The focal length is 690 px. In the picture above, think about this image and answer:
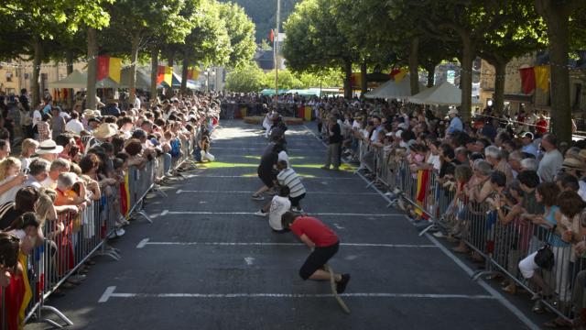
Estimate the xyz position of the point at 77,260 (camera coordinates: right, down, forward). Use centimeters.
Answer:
(-306, 136, 977)

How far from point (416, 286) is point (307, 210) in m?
5.81

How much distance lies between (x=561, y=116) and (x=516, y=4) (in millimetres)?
7415

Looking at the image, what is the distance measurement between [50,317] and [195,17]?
88.8 feet

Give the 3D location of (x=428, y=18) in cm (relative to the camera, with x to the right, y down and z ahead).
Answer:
(486, -526, 2481)

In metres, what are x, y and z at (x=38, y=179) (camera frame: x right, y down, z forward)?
(-3.40, 0.19, 9.23)

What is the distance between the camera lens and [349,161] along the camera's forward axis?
2522 centimetres

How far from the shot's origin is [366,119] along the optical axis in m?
25.2

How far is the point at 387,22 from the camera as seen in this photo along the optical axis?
2422 cm

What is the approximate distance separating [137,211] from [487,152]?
704 cm

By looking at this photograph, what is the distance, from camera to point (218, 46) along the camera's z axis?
4825cm

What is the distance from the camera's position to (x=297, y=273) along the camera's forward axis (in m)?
10.4

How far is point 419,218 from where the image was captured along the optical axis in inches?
563

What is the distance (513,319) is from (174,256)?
5375mm

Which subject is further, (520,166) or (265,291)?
(520,166)

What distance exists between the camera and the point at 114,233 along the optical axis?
1212cm

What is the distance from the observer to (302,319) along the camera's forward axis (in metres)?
8.44

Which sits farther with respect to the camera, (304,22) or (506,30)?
(304,22)

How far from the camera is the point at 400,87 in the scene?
3497 cm

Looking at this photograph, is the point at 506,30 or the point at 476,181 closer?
the point at 476,181

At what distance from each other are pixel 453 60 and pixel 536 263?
34.6 metres

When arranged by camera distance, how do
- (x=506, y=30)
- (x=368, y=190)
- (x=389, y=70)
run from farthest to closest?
(x=389, y=70) → (x=506, y=30) → (x=368, y=190)

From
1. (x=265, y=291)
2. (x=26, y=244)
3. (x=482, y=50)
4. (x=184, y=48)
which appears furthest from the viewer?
(x=184, y=48)
